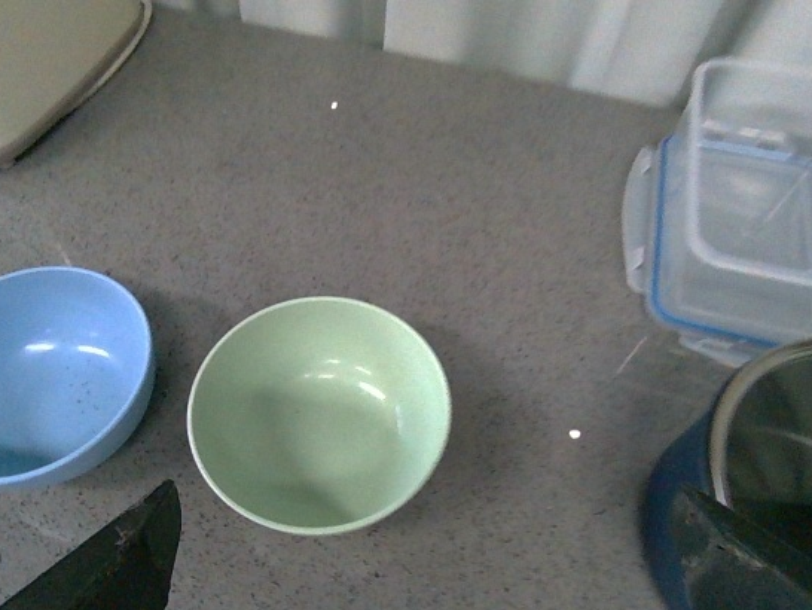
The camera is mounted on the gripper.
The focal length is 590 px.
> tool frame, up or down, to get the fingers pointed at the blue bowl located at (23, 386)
down
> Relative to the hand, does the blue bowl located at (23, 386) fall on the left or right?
left
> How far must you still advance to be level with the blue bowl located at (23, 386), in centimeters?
22.2
